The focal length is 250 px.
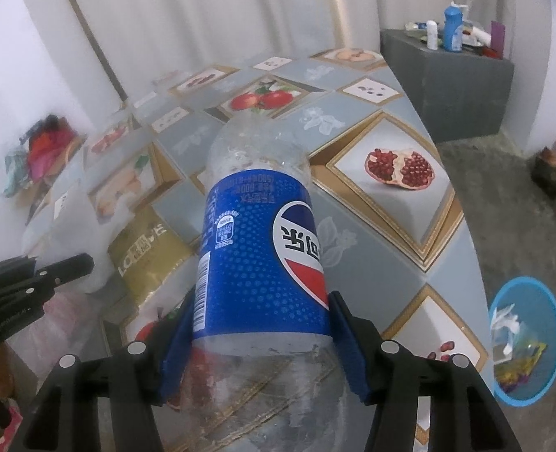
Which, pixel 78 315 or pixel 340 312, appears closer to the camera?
pixel 340 312

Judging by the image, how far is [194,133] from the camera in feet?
0.94

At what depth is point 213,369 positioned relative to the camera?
76 millimetres

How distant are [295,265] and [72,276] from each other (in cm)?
17.0

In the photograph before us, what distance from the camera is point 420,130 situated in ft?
0.71

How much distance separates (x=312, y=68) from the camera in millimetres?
334

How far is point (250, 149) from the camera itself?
0.13m

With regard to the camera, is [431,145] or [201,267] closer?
[201,267]

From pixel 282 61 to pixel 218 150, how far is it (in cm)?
34.3

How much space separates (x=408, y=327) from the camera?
11.7 centimetres

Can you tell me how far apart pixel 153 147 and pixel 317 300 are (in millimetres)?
300

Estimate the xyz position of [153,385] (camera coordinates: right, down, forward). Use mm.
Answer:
(-36, 46, 57)

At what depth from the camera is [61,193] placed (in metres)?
0.30

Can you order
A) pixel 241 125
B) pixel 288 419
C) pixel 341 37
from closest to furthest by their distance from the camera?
1. pixel 288 419
2. pixel 241 125
3. pixel 341 37

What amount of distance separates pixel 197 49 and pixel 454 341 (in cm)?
127.6

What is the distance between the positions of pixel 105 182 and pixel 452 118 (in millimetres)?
1056

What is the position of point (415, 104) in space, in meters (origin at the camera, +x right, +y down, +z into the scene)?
(0.496, -0.438, 0.738)

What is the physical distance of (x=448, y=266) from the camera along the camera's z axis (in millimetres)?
132

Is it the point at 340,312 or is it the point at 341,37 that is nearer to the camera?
the point at 340,312

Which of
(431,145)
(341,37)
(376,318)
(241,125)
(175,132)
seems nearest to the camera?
(376,318)

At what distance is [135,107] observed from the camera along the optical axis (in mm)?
439

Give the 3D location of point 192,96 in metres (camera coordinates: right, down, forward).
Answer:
(-0.140, -0.220, 0.370)

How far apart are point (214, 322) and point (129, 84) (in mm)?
1449
